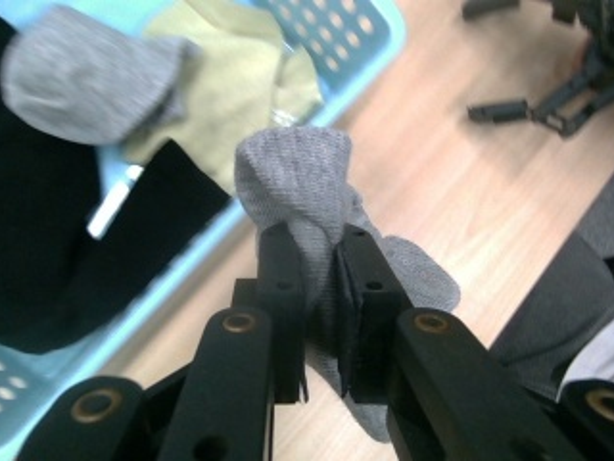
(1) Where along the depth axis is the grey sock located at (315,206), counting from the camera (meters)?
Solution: 0.099m
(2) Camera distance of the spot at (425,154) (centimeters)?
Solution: 32.6cm
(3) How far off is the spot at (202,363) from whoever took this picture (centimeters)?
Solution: 6.0cm
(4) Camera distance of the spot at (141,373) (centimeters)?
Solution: 25.1cm
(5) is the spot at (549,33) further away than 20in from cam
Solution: nope
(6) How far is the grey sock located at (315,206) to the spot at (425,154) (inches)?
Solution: 9.8in
